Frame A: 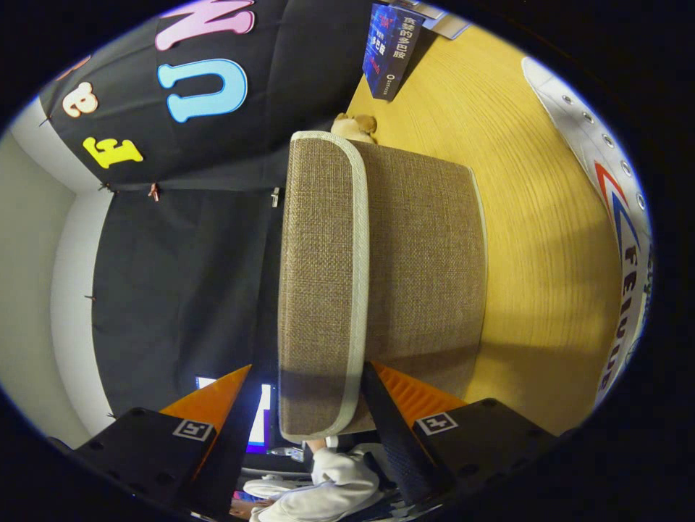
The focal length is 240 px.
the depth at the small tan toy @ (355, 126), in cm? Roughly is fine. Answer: ~44 centimetres.
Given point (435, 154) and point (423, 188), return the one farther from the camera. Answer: Point (435, 154).
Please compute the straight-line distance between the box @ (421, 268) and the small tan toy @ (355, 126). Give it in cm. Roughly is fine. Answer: ~43 centimetres.
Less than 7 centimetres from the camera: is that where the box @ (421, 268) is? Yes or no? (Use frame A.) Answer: No.
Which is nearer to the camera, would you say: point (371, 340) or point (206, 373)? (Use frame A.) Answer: Point (371, 340).
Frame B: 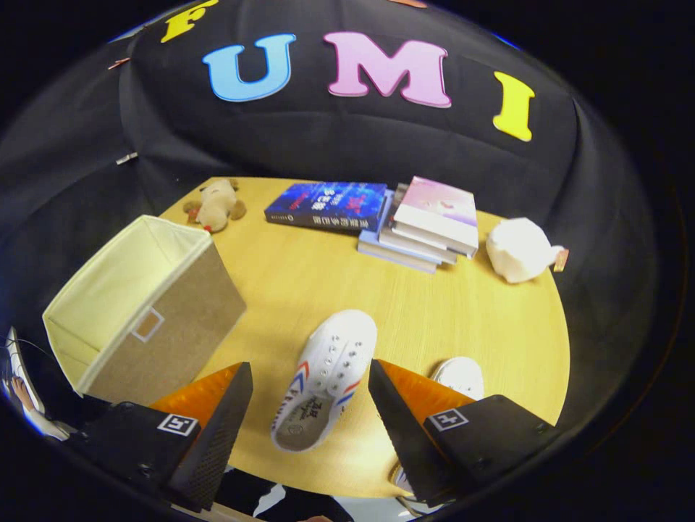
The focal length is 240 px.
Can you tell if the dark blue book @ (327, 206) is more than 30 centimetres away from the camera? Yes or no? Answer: Yes.
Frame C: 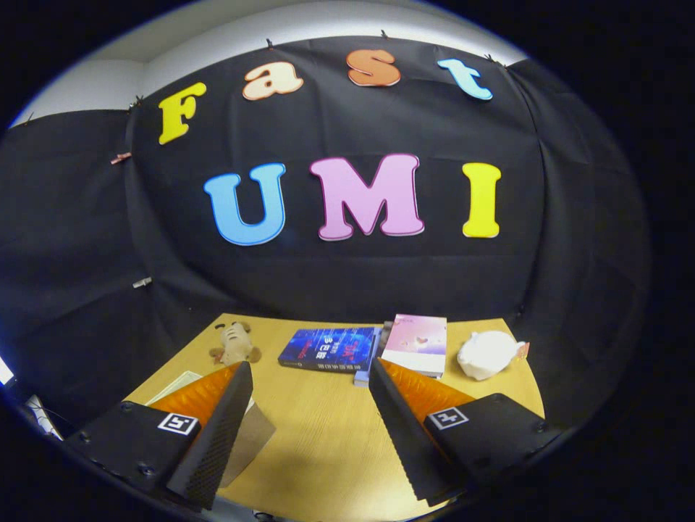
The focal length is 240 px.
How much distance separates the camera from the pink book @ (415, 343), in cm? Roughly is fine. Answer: ~55 centimetres.
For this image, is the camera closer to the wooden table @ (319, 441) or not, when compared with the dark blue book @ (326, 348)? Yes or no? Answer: Yes.
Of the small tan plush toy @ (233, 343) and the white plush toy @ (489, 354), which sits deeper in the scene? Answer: The small tan plush toy.
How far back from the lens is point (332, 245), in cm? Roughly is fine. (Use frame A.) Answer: ~13 centimetres.
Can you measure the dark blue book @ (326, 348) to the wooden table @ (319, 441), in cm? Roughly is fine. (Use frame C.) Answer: ~30 centimetres.
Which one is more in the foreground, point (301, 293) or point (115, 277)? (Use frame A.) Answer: Point (301, 293).
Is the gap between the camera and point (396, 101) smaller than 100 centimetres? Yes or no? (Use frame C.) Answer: Yes.
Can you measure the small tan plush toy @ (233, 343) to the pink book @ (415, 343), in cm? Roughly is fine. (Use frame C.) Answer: ~53 centimetres.
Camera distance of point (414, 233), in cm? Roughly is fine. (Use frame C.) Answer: ~81 centimetres.
